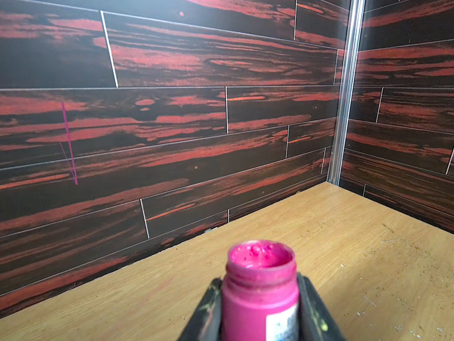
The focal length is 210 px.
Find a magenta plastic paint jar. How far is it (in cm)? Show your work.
Pixel: (260, 286)
Opposite edges: (222, 296), (298, 296)
Size in the image = 298 - 222 = 76 px
Actual size ≈ 2.8 cm
Depth = focal length × actual size / size in the image = 210 × 2.8 / 76 = 7.7 cm
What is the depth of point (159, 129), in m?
0.443
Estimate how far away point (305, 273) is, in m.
0.466
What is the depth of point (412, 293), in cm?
42.5
